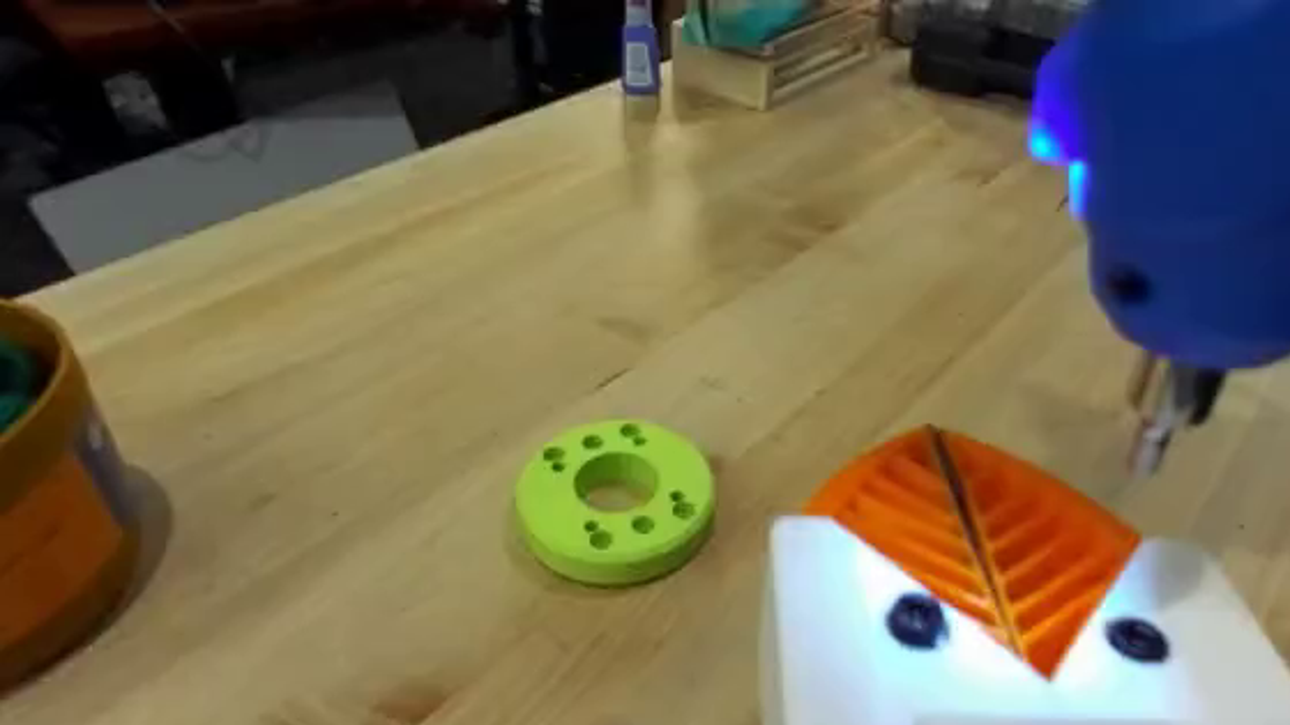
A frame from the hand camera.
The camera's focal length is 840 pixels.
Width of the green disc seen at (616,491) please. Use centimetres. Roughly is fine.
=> about 9 cm
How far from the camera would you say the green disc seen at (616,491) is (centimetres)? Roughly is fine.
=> about 40 cm
